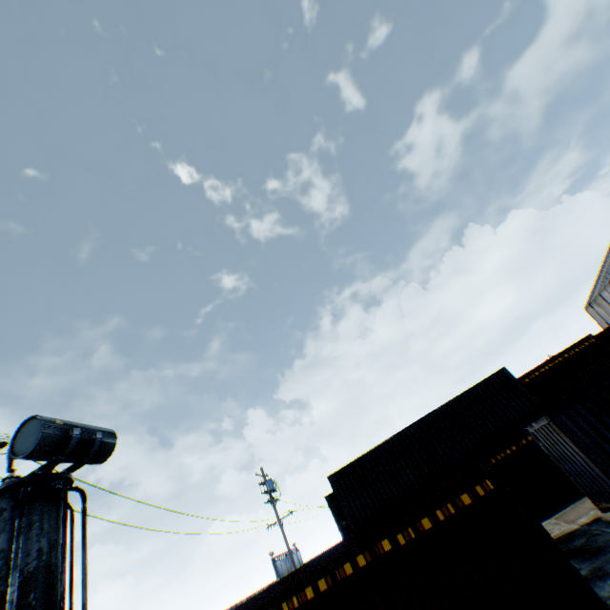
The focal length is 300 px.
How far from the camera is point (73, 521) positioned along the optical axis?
6.88 m

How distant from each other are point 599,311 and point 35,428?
2297 inches

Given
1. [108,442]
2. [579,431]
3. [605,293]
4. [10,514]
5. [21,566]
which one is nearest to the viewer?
[21,566]

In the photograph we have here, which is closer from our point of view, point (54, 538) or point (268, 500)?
point (54, 538)

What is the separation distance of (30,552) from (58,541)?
0.45 m

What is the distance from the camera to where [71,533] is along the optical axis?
674 cm

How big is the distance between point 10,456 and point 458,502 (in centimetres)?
942

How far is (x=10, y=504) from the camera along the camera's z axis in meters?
5.73

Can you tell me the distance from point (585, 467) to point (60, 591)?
534 inches

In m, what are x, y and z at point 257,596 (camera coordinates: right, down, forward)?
(-0.96, 5.91, 6.20)

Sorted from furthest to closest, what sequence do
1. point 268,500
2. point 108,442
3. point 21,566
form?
point 268,500, point 108,442, point 21,566

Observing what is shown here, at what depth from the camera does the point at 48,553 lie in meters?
5.54

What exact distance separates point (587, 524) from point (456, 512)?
26.1ft

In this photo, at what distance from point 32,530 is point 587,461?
45.3 feet

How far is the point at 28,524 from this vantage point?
561cm

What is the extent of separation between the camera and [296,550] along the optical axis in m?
57.5

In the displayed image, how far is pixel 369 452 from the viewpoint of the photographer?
1789cm

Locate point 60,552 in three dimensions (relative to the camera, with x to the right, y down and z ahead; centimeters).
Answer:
(-461, 466, 575)

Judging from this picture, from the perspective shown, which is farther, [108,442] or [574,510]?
[574,510]

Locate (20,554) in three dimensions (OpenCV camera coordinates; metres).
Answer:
(-4.74, 4.15, 5.08)

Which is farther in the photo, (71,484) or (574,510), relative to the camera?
(574,510)

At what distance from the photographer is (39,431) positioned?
19.6 ft

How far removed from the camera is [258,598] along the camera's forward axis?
6176 millimetres
